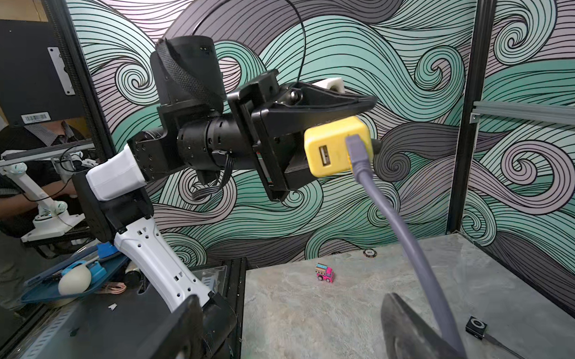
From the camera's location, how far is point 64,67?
61.9 cm

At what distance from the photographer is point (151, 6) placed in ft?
1.722

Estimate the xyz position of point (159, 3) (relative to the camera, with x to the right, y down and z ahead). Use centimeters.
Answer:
(-29.3, -37.7, 52.5)

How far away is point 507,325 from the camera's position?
20.28 inches

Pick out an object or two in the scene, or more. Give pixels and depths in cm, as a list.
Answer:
- toy car [324,273]: 67.2 cm

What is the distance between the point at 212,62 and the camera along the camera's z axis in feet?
0.756

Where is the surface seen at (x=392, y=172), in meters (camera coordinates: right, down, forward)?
(0.328, -0.020, 0.730)

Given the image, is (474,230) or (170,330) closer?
(170,330)

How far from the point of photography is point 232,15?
550mm

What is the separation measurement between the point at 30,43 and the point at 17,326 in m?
0.662

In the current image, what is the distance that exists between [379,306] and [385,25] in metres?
0.665

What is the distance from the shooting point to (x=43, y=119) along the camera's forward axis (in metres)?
0.620

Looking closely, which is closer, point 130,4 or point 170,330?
point 170,330

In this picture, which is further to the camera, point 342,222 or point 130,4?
point 342,222

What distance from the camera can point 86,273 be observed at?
61.1 centimetres

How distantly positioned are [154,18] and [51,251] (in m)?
1.053

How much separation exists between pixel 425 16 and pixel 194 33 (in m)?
0.589

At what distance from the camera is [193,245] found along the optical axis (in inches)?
28.37
